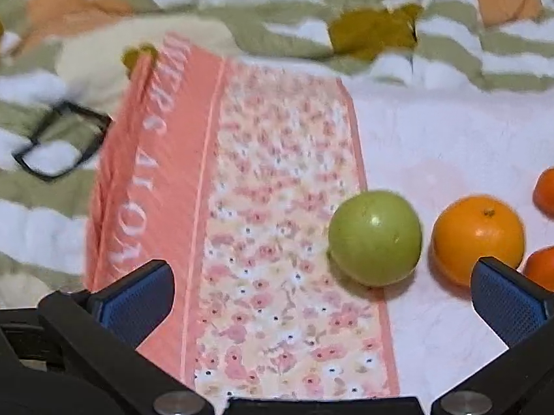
Suppose a toy car drives from the orange at (477, 227) straight to the photo's right side. Does it have to cross the middle of the photo?
no
Does dragging the orange at (477, 227) leftward take it away from the middle of the image?
no
